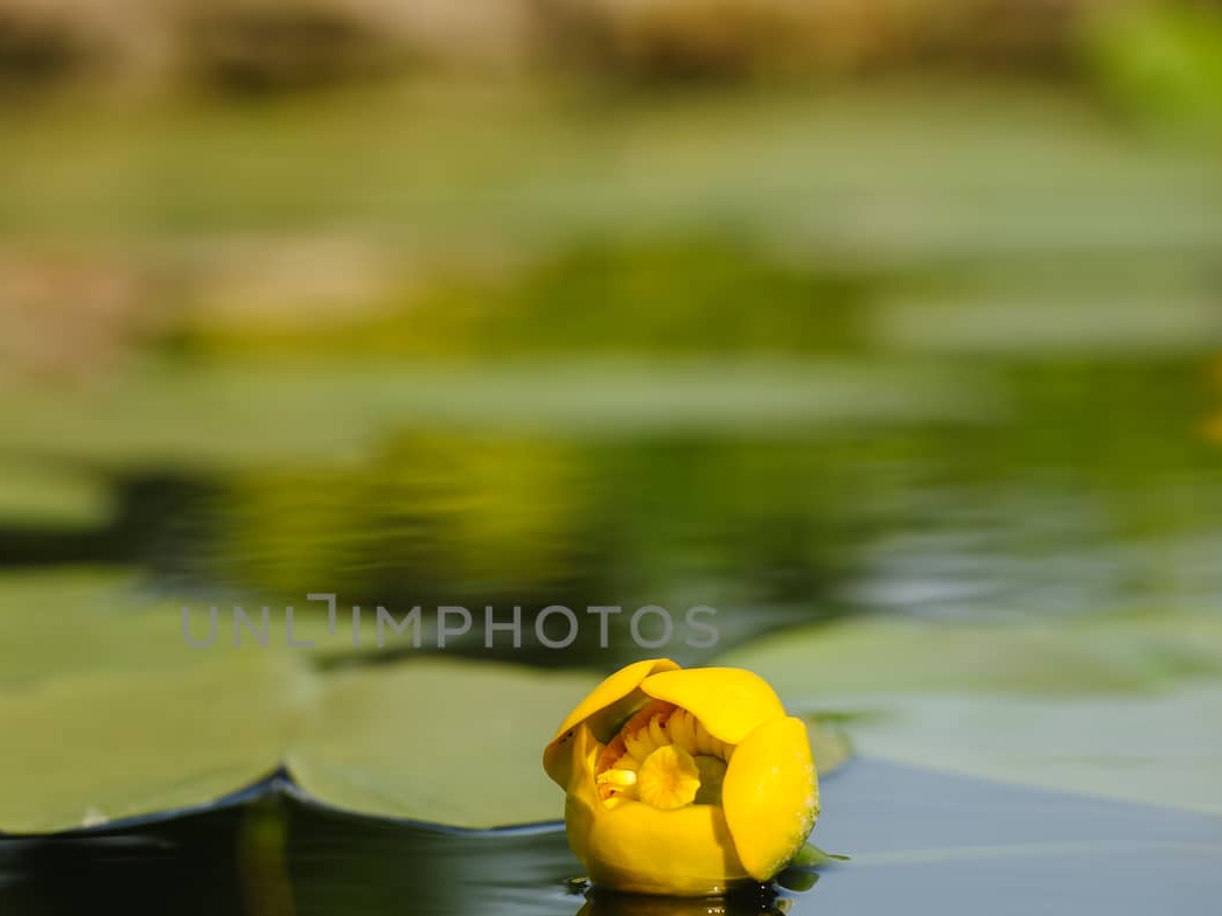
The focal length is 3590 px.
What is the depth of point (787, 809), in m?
0.58
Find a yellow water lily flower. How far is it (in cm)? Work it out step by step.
Pixel: (684, 781)
Endpoints: (544, 766), (819, 796)
Size in pixels = sqrt((819 - 544)**2 + (796 - 766)**2) = 277 px
True size ~ 4.6 cm
Depth = focal length * true size / size in pixels = 3590 * 4.6 / 277 = 59.6 cm
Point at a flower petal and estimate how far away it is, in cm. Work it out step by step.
Pixel: (654, 846)
Endpoints: (570, 829), (744, 868)
Size in pixels = sqrt((744 - 570)**2 + (868 - 829)**2) = 178 px
True size ~ 2.9 cm
Depth = focal length * true size / size in pixels = 3590 * 2.9 / 178 = 58.5 cm
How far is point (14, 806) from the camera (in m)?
0.65
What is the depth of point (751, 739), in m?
0.58
